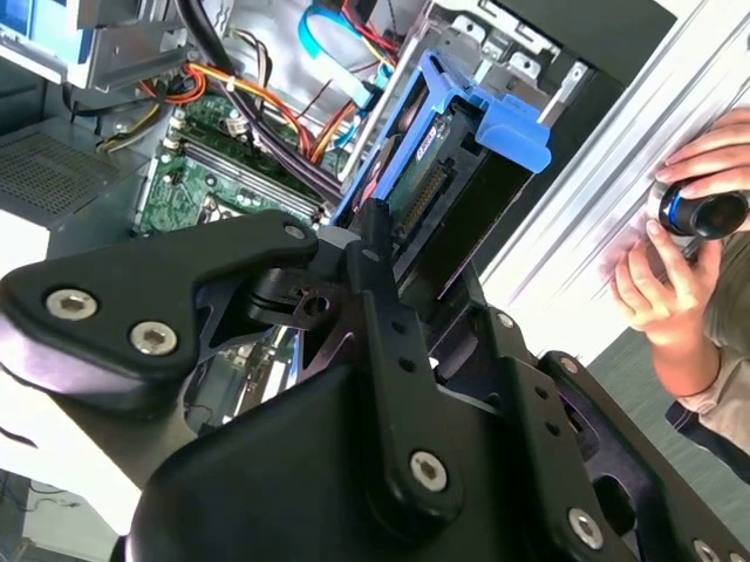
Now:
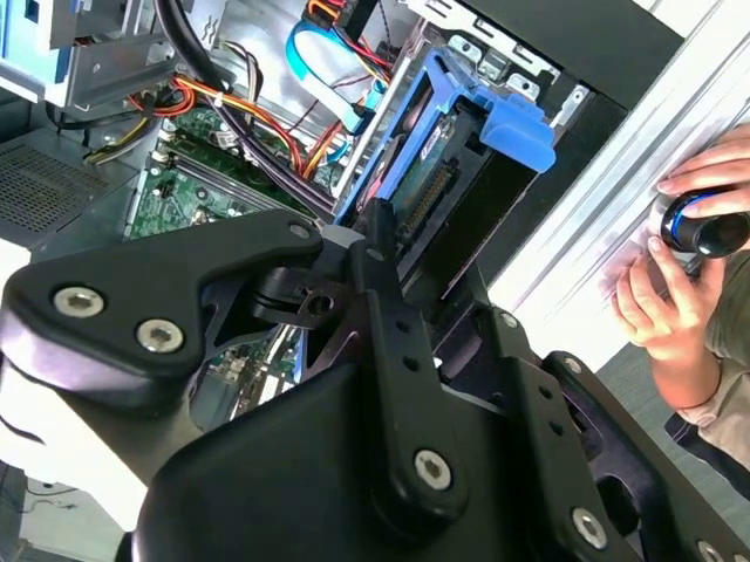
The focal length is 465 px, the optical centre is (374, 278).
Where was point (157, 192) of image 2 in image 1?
[168, 179]
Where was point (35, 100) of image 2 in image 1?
[58, 80]
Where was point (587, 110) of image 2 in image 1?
[586, 87]
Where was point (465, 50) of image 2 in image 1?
[469, 31]
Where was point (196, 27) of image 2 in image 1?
[209, 13]
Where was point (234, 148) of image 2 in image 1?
[244, 134]
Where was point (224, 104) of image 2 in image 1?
[236, 89]
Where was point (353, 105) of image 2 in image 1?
[363, 82]
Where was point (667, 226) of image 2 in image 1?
[665, 210]
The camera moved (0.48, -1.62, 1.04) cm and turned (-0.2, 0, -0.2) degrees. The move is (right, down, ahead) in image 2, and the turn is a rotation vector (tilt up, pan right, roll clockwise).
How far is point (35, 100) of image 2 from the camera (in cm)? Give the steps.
Match in image 1: (58, 80)
Lens distortion: small
Corrected for the turn = (58, 80) rotated by (0.2, 0, 0.2) degrees = (58, 77)
Parallax in x = 58 - 35 = 23 px
Pixels from centre = 58 - 374 = -316 px
Depth = (focal length × move right - pixels from centre × move ahead) / parallax = (465 × 0.48 - (-316) × 1.04) / 23 = (223.2 - (-328.64)) / 23 = 551.84 / 23 = 24.0 cm
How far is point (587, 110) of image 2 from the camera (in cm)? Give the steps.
Match in image 1: (586, 87)
Lens distortion: small
Corrected for the turn = (586, 87) rotated by (0.2, 0, 0.2) degrees = (587, 86)
Parallax in y = 86 - 110 = -24 px
Pixels from centre = 86 - 278 = -192 px
Depth = (focal length × move down - pixels from centre × move ahead) / parallax = (465 × (-1.62) - (-192) × 1.04) / (-24) = (-753.3 - (-199.68)) / (-24) = -553.62 / (-24) = 23.1 cm
